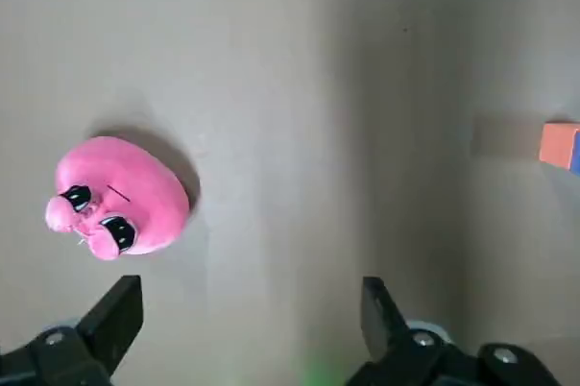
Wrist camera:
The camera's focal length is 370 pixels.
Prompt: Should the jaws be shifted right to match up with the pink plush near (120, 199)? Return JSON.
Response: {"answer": false}

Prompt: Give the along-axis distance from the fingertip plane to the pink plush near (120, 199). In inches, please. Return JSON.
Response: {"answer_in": 12.9}

